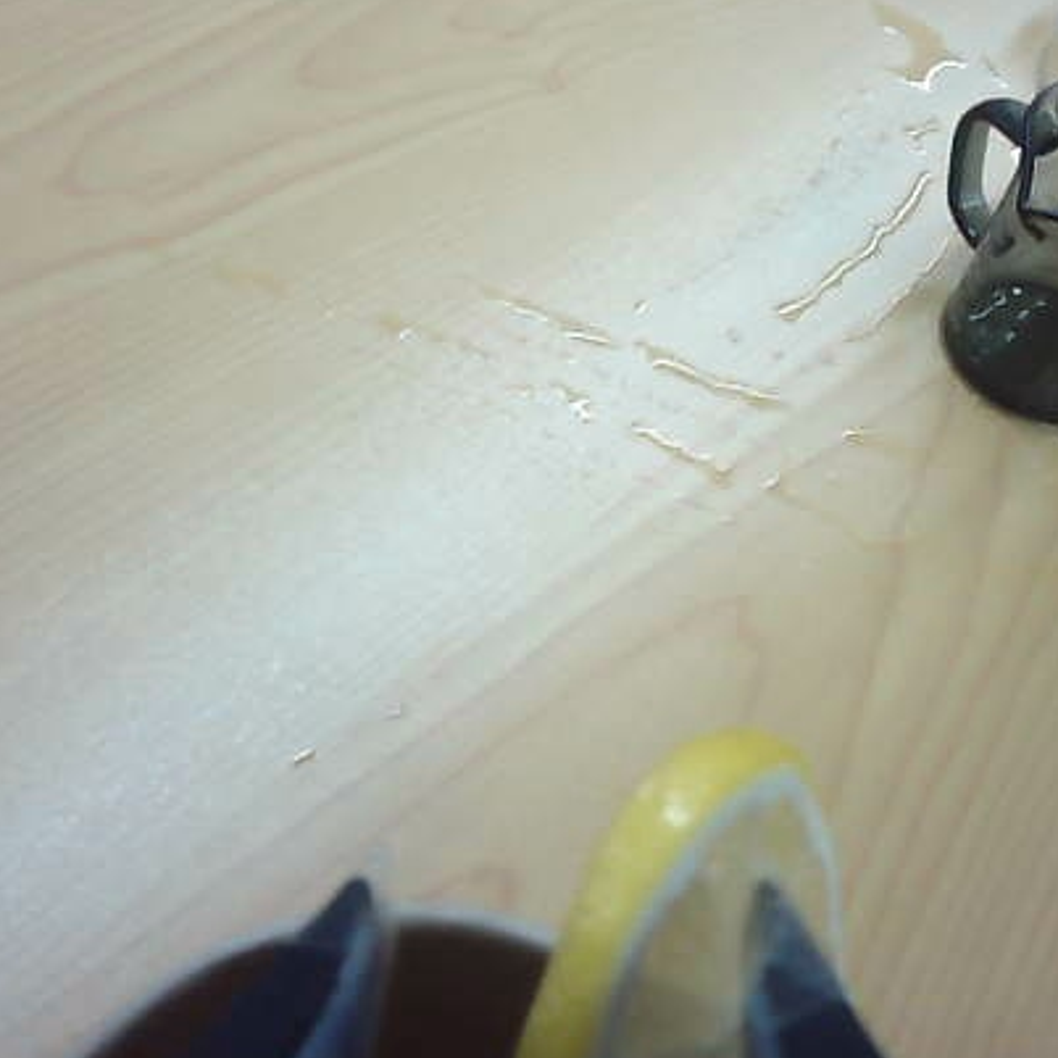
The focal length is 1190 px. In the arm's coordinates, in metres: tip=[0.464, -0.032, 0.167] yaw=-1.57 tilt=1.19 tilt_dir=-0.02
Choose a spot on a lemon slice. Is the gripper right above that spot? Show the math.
Lemon slice: at (648, 998)
Where the gripper would land: (558, 956)
Gap right in the picture ≈ 0.008 m
Gap up in the picture ≈ -0.001 m
Picture right, in the arm's axes = (cos(yaw), sin(yaw)) = (cos(-1.57), sin(-1.57)) = (0.001, -1.000)
Picture up, in the arm's axes = (-sin(yaw), cos(yaw)) = (1.000, 0.001)
Move = gap right * picture right + gap up * picture up = 0.008 * (0.001, -1.000) + (-0.001) * (1.000, 0.001) = (-0.001, -0.008) m
Target = tip + move = (0.464, -0.032) + (-0.001, -0.008) = (0.463, -0.040) m
Length of the move = sqrt((-0.001)^2 + (-0.008)^2) = 0.008 m
Lined up (within 0.02 m)? 0.008 < 0.02, so yes
